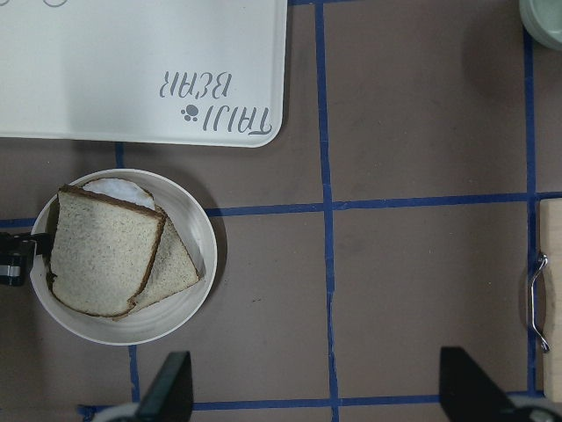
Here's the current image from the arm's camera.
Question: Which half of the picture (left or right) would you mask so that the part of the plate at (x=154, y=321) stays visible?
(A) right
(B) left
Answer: (A)

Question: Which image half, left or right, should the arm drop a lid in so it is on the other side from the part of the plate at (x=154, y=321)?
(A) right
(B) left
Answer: (A)

